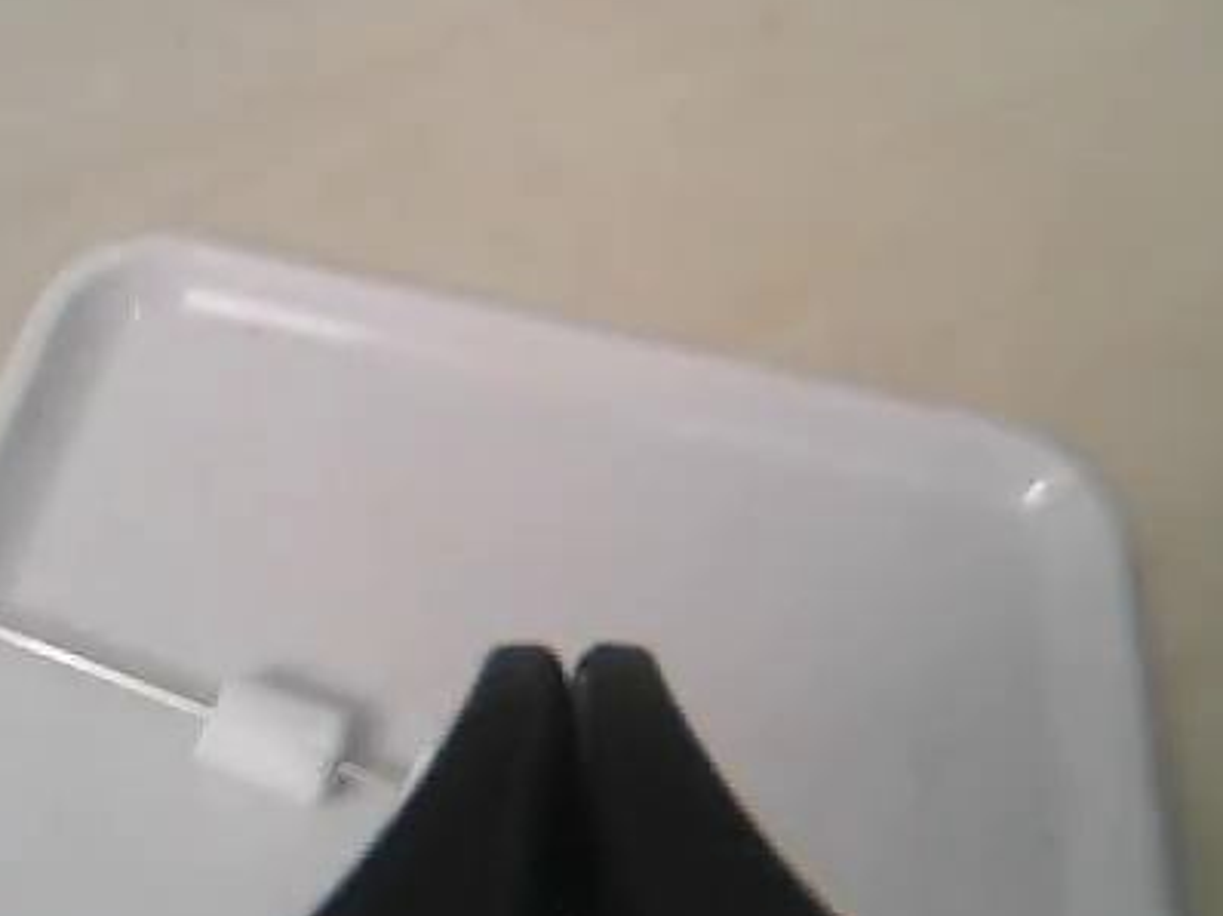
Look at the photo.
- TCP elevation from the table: 180 mm.
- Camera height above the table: 292 mm.
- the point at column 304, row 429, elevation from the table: 0 mm.
